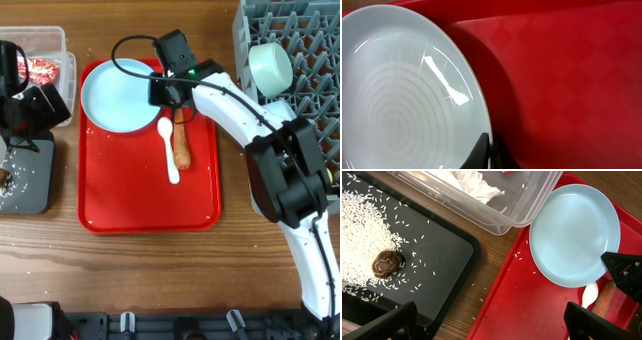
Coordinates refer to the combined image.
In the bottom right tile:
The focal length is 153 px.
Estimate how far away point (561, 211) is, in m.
0.281
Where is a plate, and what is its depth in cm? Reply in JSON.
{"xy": [574, 234], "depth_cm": 29.1}
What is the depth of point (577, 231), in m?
0.292
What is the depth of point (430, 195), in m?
0.245
